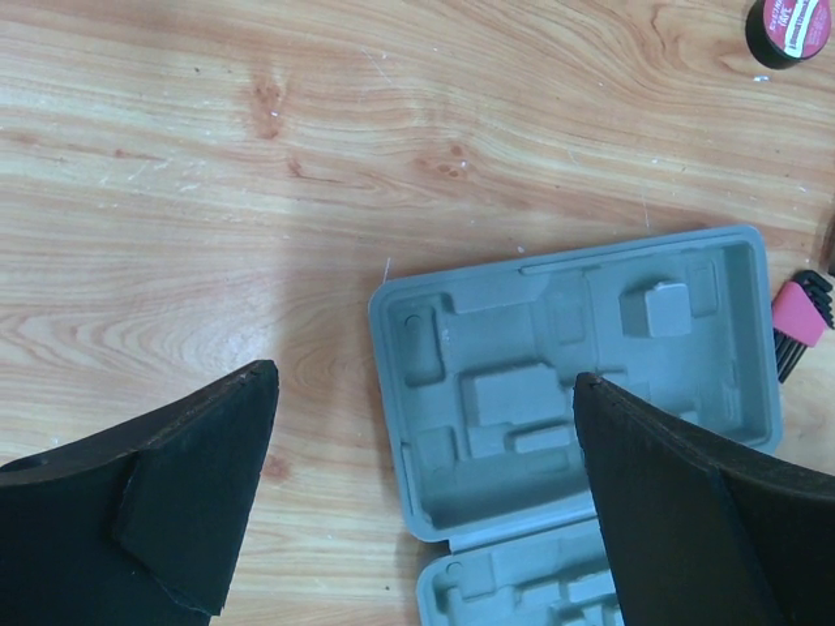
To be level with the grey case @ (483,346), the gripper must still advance 6 centimetres.
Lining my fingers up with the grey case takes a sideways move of 3 centimetres to the right.
